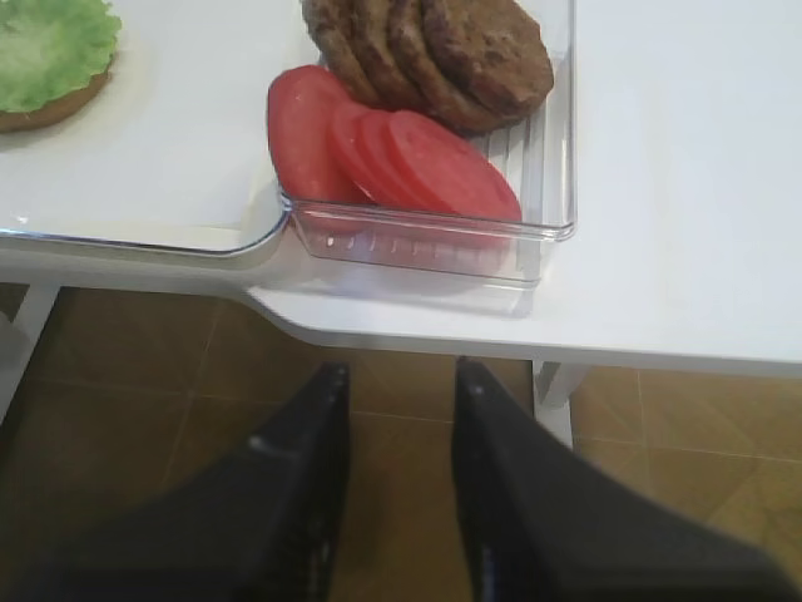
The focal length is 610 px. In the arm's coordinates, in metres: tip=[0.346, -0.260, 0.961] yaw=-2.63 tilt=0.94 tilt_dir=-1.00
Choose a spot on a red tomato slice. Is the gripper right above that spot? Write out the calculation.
Red tomato slice: at (305, 94)
Going straight down, the gripper lands at: (426, 536)
Error right in the picture ≈ -0.051 m
Error up in the picture ≈ 0.180 m
Picture right, in the arm's axes = (cos(yaw), sin(yaw)) = (cos(-2.63), sin(-2.63)) = (-0.872, -0.490)
Picture up, in the arm's axes = (-sin(yaw), cos(yaw)) = (0.490, -0.872)
Move = error right × picture right + error up × picture up = -0.051 × (-0.872, -0.490) + 0.180 × (0.490, -0.872) = (0.133, -0.132) m
New position = tip + move = (0.346, -0.260) + (0.133, -0.132) = (0.479, -0.392) m
Distance to move = √(0.133² + (-0.132)²) = 0.187 m
Lined up (within 0.02 m)? 0.187 ≥ 0.02, so no
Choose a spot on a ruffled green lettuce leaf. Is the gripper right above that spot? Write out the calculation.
Ruffled green lettuce leaf: at (57, 43)
Going straight down, the gripper lands at: (426, 536)
Error right in the picture ≈ -0.218 m
Error up in the picture ≈ 0.274 m
Picture right, in the arm's axes = (cos(yaw), sin(yaw)) = (cos(-2.63), sin(-2.63)) = (-0.872, -0.490)
Picture up, in the arm's axes = (-sin(yaw), cos(yaw)) = (0.490, -0.872)
Move = error right × picture right + error up × picture up = -0.218 × (-0.872, -0.490) + 0.274 × (0.490, -0.872) = (0.324, -0.132) m
New position = tip + move = (0.346, -0.260) + (0.324, -0.132) = (0.670, -0.392) m
Distance to move = √(0.324² + (-0.132)²) = 0.350 m
Lined up (within 0.02 m)? 0.350 ≥ 0.02, so no
